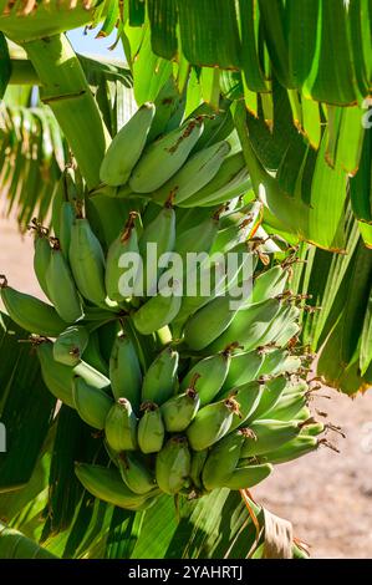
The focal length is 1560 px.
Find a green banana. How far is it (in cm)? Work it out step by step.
Position in the image: (154, 249)
Edge pixels: (141, 295), (169, 202)
Size in pixels = √((169 - 141)² + (295 - 202)²) = 97 px
Actual size ≈ 13.0 cm
Depth = focal length · actual size / size in pixels = 1560 · 13.0 / 97 = 209.1 cm
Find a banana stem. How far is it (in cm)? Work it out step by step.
Position in the image: (70, 102)
Edge pixels: (45, 39), (98, 183)
Size in pixels = √((98 - 45)² + (183 - 39)²) = 153 px
Actual size ≈ 20.8 cm
Depth = focal length · actual size / size in pixels = 1560 · 20.8 / 153 = 212.1 cm
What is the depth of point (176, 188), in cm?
210.1
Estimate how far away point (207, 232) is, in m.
2.12
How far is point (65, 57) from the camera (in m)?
2.11
